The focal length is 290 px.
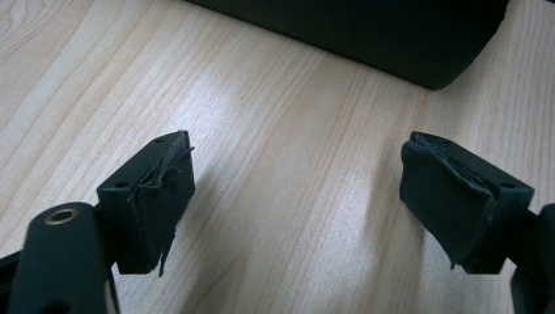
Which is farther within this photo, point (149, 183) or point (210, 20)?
point (210, 20)

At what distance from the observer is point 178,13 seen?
0.14m

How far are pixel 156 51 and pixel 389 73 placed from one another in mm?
106

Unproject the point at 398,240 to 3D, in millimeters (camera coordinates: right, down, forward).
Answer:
(41, 28, 95)

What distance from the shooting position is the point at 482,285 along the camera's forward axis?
8.9 cm

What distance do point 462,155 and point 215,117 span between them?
8.6 centimetres

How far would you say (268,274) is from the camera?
90mm

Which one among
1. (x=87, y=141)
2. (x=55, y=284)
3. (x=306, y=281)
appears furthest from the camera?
(x=87, y=141)

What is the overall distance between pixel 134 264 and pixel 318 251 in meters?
0.06

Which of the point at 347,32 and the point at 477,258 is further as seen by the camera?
the point at 347,32

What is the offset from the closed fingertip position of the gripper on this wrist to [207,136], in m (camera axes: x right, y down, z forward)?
(-0.032, -0.003, 0.004)

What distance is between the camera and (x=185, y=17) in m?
0.14

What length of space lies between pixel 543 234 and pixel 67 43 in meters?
0.18

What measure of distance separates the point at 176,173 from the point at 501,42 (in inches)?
6.20

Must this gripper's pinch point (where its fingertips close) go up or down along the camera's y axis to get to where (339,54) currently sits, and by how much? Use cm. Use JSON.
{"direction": "up", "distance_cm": 4.2}

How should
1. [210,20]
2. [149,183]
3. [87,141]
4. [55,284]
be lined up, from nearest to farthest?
[55,284] < [149,183] < [87,141] < [210,20]

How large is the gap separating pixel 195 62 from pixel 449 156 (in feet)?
0.35

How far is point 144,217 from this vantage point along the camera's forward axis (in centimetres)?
6.4

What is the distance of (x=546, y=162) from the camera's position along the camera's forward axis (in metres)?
0.11

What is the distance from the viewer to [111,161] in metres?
0.11

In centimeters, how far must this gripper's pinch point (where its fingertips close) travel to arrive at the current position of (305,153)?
0.7

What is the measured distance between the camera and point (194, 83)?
12.2 cm

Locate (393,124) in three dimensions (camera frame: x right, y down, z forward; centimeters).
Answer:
(4.7, -1.3, 11.4)

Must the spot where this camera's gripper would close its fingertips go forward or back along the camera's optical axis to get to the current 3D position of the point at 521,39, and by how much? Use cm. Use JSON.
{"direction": "forward", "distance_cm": 2.7}

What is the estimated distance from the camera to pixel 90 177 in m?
0.10

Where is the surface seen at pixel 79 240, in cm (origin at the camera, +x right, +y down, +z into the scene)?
(-3.8, 1.6, 5.5)

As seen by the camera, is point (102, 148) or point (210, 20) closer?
point (102, 148)
